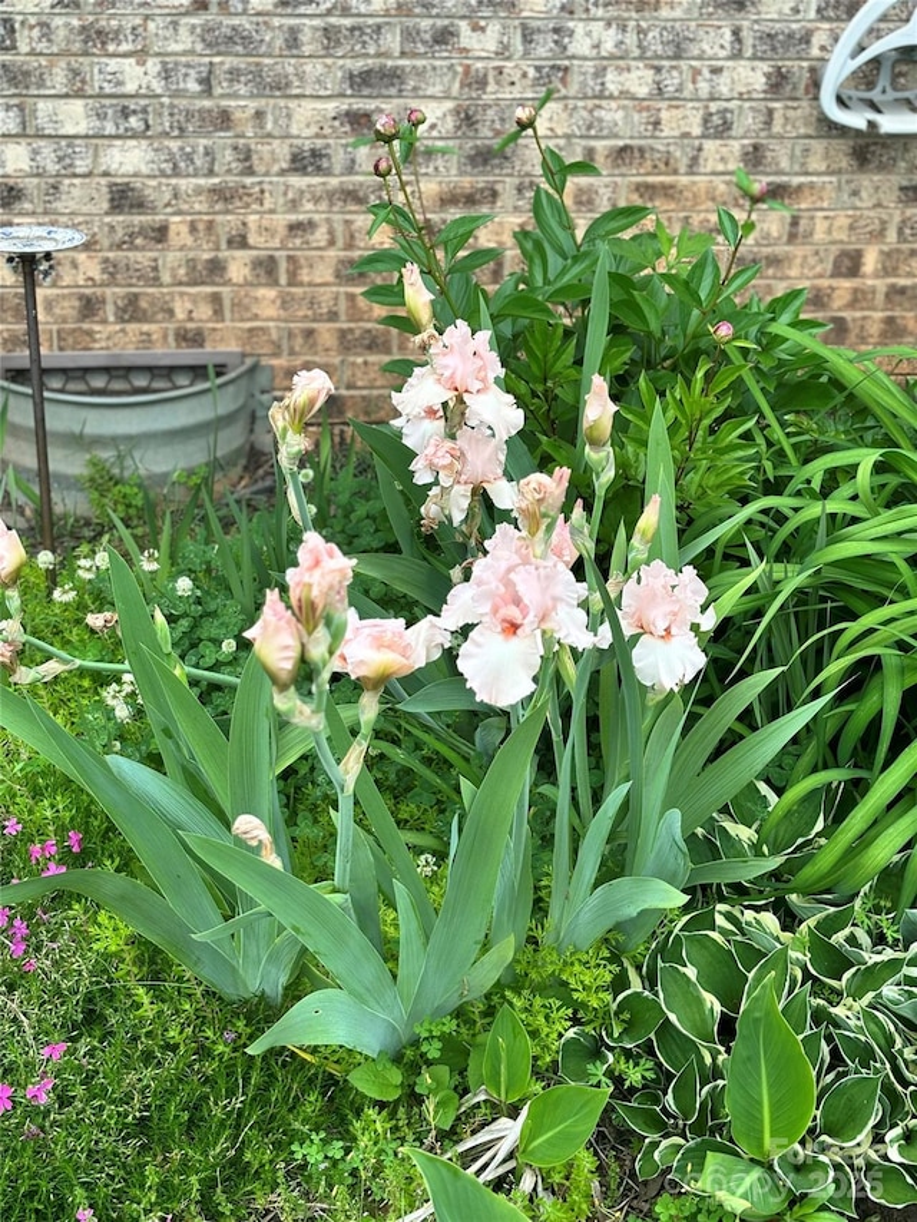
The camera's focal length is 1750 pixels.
I'm wondering how far the variegated hosta leaf near (688, 1003) is from the long strap-shaped leaf near (474, 870).
A) 1.6 feet B) 1.0 feet C) 0.6 feet
Answer: B) 1.0 feet
I'm wondering how far the pink iris flower near (515, 618) is from the unopened flower bud near (277, 642).
A) 7.7 feet B) 3.6 feet C) 0.8 feet D) 1.7 feet
Answer: C) 0.8 feet
I'm wondering how far the surface at (325, 600) is from the surface at (754, 1040).
A) 7.6 feet B) 3.7 feet C) 1.8 feet
Answer: C) 1.8 feet
I'm wondering how far the surface at (583, 1016) is from the surface at (197, 997).
A) 5.7 feet B) 2.7 feet C) 11.9 feet D) 1.3 feet
Answer: D) 1.3 feet
Depth order question: does the surface at (754, 1040) come after the unopened flower bud near (277, 642) going away from the camera?
A) Yes B) No
Answer: A) Yes
